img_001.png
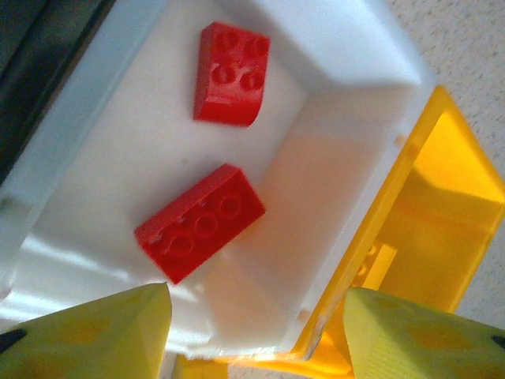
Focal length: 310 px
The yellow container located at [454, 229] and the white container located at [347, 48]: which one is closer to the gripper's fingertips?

The white container.

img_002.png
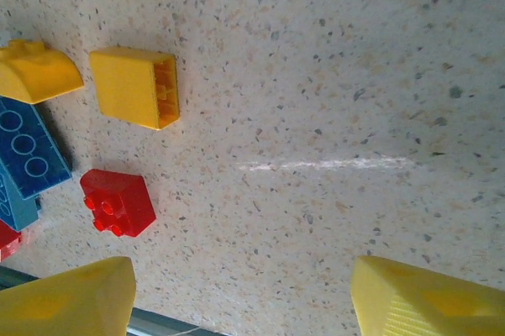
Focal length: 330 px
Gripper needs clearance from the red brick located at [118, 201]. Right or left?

Right.

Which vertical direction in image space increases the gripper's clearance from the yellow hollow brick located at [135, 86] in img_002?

Down.

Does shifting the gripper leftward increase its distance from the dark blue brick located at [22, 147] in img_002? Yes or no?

No.

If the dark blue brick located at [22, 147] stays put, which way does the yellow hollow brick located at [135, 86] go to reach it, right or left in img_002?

Left.

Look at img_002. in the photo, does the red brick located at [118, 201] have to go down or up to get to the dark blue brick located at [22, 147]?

Up.

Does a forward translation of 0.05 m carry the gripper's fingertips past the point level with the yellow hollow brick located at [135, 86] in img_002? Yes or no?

No.

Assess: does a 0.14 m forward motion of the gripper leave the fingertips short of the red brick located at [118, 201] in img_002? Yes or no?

No.

